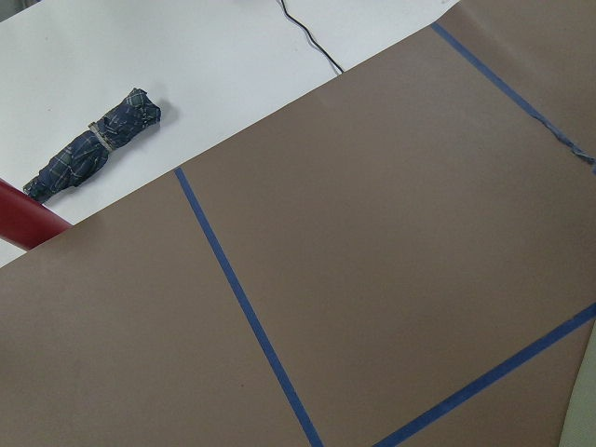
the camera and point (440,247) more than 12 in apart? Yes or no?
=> yes
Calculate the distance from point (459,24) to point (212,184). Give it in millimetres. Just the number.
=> 396
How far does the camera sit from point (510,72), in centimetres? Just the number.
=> 54.1
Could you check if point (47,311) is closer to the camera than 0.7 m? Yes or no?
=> yes
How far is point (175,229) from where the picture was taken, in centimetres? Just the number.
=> 52.8
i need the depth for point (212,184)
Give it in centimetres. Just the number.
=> 54.6
